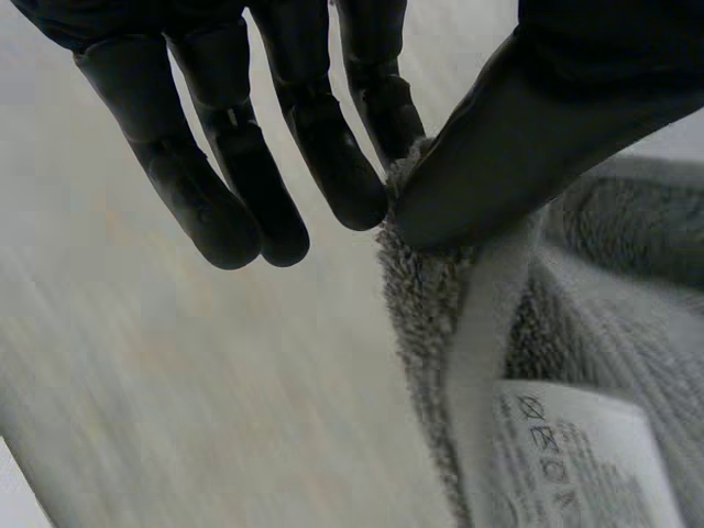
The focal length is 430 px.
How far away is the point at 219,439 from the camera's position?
50.8 cm

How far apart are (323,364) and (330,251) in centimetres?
14.1

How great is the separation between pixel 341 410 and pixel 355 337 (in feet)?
0.29

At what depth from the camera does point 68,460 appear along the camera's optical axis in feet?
1.62

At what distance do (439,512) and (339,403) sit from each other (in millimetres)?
175

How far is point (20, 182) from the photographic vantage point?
0.53m

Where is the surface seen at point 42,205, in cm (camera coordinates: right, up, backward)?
(-38.5, 7.8, -53.0)

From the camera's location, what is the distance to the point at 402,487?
51.2 cm

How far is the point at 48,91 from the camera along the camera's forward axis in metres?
0.55

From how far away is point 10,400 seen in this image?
0.50 metres

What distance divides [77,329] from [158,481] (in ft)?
0.67

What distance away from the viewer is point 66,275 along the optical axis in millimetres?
522

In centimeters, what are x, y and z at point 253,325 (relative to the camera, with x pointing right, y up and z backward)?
(-12.2, -7.0, -52.9)

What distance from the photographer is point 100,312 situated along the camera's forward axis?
519 millimetres
